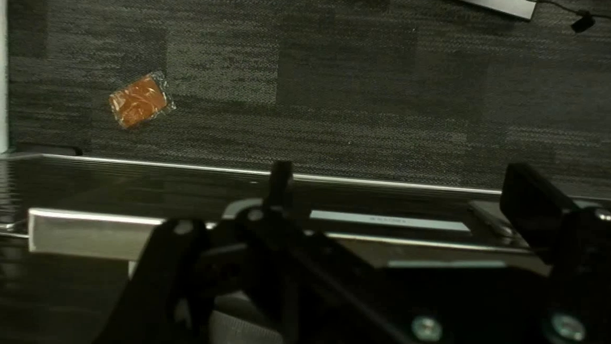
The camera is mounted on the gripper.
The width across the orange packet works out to 11.0 cm.
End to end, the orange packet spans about 16.2 cm.
